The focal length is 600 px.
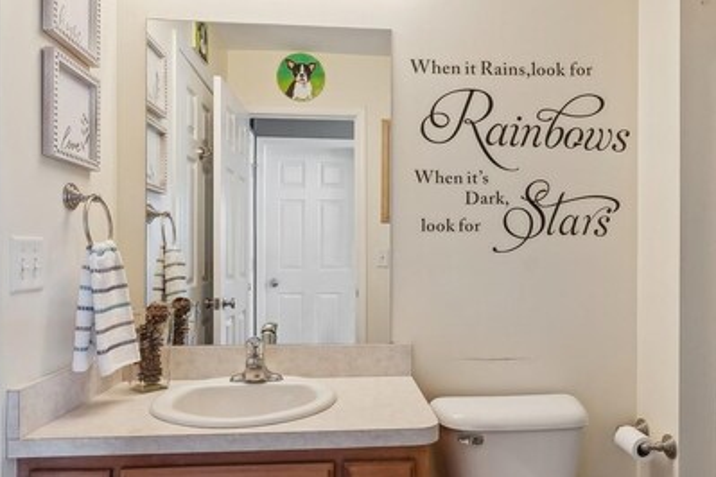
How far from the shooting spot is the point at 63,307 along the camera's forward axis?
1624 mm

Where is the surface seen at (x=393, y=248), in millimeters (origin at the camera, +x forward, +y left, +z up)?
(1959, -124, -34)

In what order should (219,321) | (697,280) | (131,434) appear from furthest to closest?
1. (219,321)
2. (697,280)
3. (131,434)

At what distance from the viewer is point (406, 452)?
1.40 metres

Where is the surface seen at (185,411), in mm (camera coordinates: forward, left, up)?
(1709, 467, -480)

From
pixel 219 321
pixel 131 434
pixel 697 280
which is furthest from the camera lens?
pixel 219 321

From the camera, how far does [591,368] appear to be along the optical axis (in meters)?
1.94

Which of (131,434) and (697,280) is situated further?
(697,280)

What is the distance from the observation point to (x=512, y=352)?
6.37 ft

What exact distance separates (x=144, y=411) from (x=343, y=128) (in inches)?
39.7

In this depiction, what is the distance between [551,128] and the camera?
1949 millimetres

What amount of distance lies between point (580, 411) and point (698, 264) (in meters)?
0.57

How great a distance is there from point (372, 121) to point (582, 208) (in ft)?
2.50

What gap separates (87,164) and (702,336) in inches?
71.2

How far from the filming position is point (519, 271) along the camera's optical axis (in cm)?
195

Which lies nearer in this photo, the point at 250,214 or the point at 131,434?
the point at 131,434

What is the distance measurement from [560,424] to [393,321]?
2.00 ft

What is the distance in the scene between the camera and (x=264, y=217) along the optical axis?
197 centimetres

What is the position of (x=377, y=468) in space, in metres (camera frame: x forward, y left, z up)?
(1.39, -0.05, -0.54)

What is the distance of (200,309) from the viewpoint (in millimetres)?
1973

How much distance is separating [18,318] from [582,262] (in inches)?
62.8

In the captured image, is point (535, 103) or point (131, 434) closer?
point (131, 434)

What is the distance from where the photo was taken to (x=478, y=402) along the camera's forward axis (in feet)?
5.93
